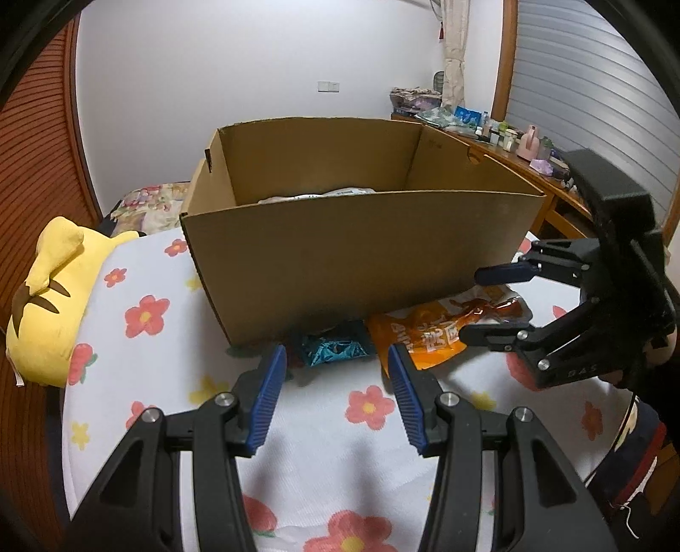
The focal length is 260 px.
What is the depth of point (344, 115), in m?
1.711
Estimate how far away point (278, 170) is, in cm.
30.7
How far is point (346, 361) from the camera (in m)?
0.183
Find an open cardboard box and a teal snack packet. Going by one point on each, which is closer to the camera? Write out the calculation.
Open cardboard box: at (361, 259), depth ≈ 15.1 cm
Teal snack packet: at (334, 349), depth ≈ 17.7 cm
Compare the depths: 15.1 < 17.7
Closer to the camera: open cardboard box
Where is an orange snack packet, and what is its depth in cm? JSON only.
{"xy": [429, 331], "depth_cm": 18.9}
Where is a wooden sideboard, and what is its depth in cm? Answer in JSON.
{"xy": [529, 173], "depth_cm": 94.5}
